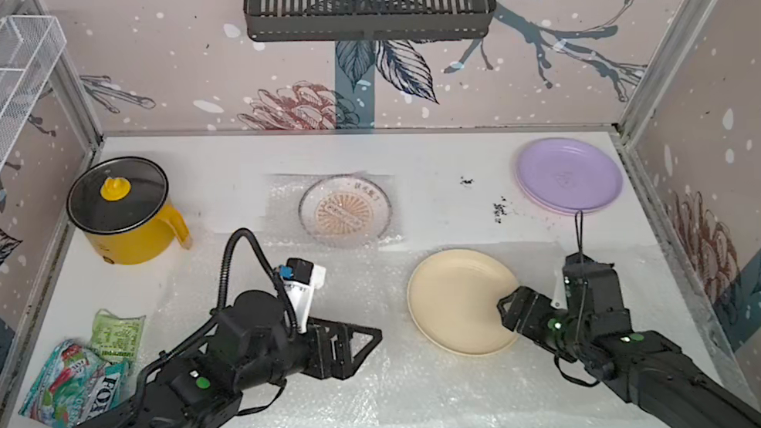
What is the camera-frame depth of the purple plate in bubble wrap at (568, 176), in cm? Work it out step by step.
Opposite edges: (515, 176), (622, 176)
Actual size ≈ 20.8 cm
Apparent size = 622 - 515 = 107 px
Focal length ≈ 560 px
Depth = focal length × actual size / apparent size = 560 × 20.8 / 107 = 108.9 cm
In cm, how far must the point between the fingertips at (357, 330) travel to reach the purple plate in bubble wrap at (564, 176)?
60.5
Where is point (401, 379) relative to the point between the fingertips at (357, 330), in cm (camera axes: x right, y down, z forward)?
7.3, 10.0, 9.2
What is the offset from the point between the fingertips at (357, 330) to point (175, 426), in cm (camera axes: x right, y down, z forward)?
-19.1, 3.6, -22.4
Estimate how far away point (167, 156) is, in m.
1.20
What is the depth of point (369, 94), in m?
1.22
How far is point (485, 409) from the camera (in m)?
0.84
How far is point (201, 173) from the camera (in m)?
1.16
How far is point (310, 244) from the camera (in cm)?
99.9
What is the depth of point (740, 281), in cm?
92.4
